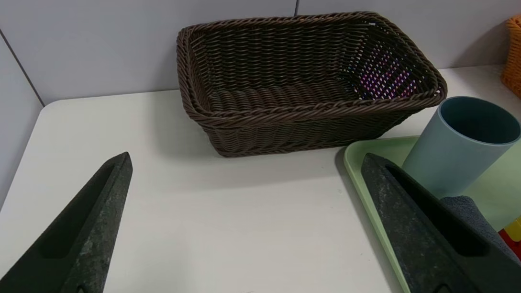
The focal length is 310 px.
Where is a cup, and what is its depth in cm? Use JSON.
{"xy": [461, 149], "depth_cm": 28.6}
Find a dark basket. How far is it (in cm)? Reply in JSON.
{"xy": [301, 82], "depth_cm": 49.0}
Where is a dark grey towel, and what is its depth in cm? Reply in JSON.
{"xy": [461, 205], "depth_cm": 29.5}
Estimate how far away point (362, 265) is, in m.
0.31
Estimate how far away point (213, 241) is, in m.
0.34
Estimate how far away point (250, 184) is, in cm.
38.1
